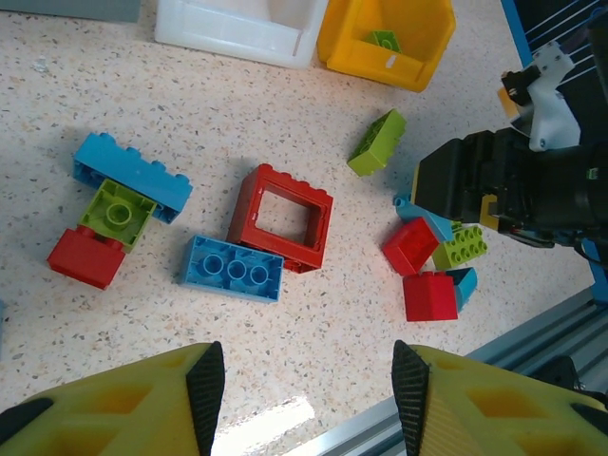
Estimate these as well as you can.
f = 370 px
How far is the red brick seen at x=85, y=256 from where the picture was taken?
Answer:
Estimated at 19 centimetres.
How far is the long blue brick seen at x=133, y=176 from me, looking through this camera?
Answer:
It's 21 centimetres away.
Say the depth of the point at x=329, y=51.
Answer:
32 centimetres, roughly.
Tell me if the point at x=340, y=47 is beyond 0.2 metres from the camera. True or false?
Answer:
True
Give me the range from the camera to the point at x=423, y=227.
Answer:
Its depth is about 34 centimetres.
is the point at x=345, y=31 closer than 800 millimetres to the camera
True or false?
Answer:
True
